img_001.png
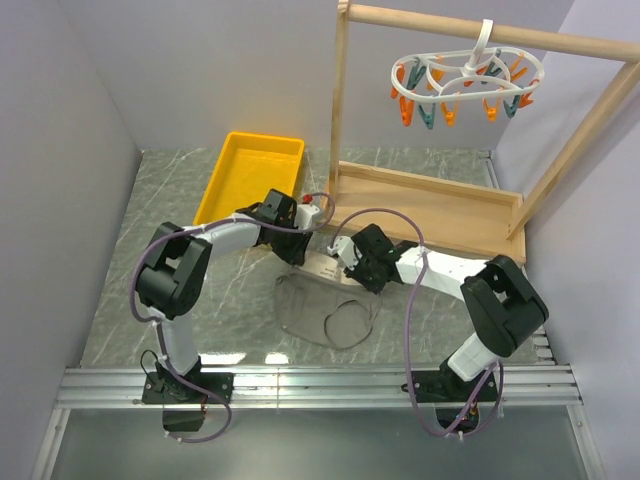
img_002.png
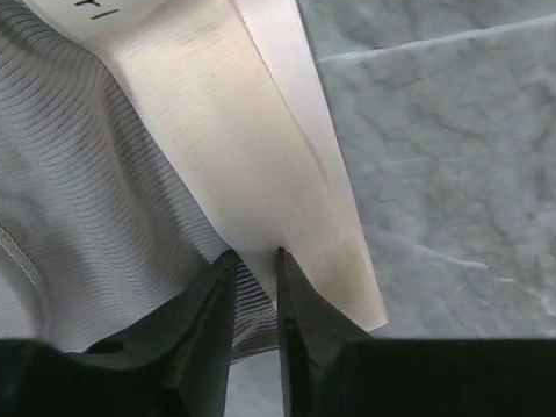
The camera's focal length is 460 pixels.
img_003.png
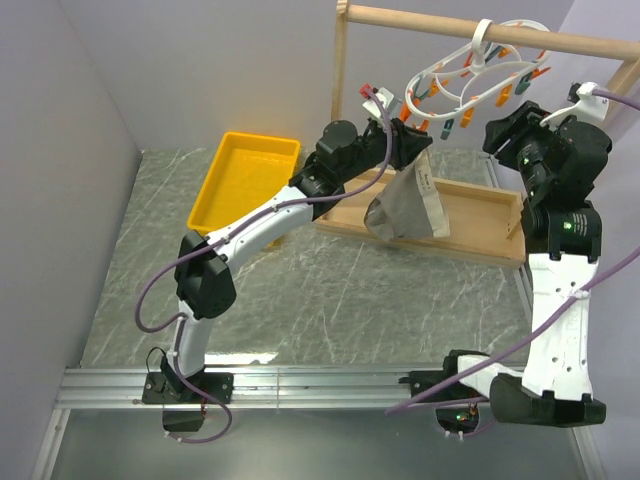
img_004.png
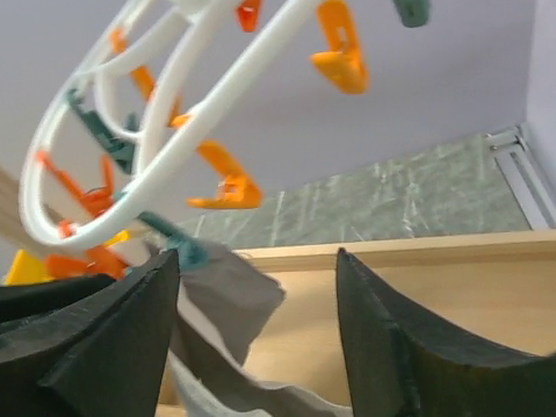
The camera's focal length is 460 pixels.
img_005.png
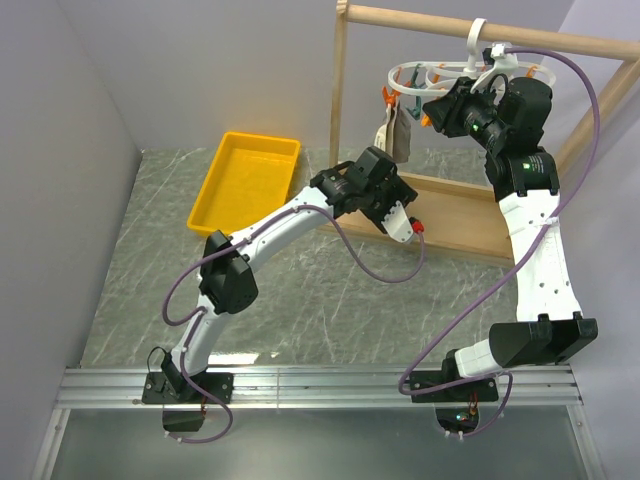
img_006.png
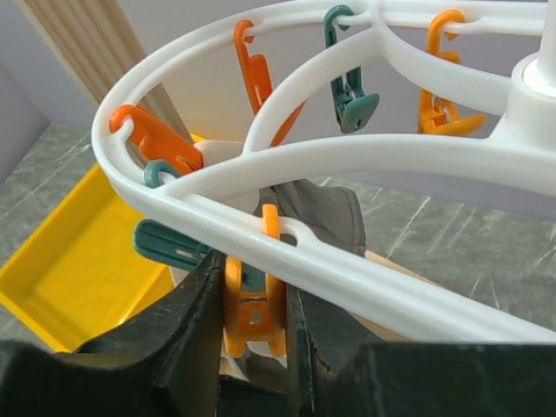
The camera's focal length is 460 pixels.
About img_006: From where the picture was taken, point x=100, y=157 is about 14.7 cm away.
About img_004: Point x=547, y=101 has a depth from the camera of 59.8 cm.
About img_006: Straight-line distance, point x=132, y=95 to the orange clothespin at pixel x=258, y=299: 9.6 cm.
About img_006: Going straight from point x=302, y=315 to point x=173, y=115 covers 26.6 cm.
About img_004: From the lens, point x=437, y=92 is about 64.4 cm away.
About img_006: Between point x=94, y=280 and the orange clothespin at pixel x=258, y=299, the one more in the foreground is the orange clothespin at pixel x=258, y=299.
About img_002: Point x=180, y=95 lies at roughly 11.9 cm from the camera.
